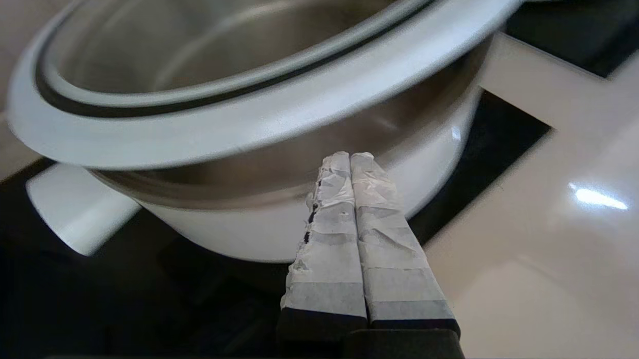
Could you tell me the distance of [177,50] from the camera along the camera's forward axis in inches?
14.22

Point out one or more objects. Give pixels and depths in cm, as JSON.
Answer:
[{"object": "stub", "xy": [73, 210], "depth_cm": 21.1}]

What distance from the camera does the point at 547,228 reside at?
0.25m

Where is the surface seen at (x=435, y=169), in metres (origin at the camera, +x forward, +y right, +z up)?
(0.236, 0.082, 0.007)

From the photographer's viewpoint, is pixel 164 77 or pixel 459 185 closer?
pixel 459 185

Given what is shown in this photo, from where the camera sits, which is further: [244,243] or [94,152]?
[244,243]

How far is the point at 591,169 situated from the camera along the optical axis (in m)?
0.27

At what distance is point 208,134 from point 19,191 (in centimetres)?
35.0

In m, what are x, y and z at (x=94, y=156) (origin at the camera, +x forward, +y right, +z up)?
(0.148, -0.100, 0.010)

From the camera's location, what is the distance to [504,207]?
10.49 inches

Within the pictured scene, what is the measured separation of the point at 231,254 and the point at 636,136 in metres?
0.35

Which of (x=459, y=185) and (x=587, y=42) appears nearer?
(x=459, y=185)

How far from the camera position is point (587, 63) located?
0.33 m

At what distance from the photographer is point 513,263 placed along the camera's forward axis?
244mm

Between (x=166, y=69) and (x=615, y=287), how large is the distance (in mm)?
431

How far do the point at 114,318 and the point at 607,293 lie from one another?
367 millimetres

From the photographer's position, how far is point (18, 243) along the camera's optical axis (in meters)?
0.32

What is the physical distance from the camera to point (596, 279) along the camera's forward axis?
0.23m
